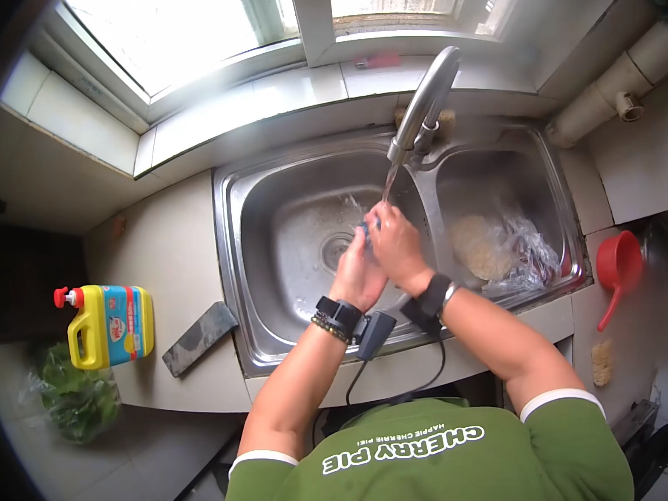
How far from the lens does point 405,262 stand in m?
0.346

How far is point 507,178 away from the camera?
52.2cm

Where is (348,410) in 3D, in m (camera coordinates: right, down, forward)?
(0.023, 0.357, 0.509)

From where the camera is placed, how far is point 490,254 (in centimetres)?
54.2

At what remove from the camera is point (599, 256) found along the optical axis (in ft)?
1.142

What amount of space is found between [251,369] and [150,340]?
245mm

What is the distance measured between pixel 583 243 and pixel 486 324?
1.346 feet

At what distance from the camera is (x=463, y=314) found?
0.950 feet

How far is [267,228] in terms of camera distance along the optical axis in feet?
1.985

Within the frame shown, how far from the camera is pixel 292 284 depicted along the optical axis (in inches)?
25.30

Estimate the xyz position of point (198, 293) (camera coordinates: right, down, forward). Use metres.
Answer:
(-0.273, 0.083, 0.471)

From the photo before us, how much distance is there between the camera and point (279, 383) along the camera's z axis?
288mm

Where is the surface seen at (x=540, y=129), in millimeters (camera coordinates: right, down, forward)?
(469, -296, 423)

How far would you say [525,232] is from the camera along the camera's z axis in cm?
45.2

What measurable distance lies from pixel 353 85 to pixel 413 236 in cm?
27.5

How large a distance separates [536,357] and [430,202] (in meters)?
0.329
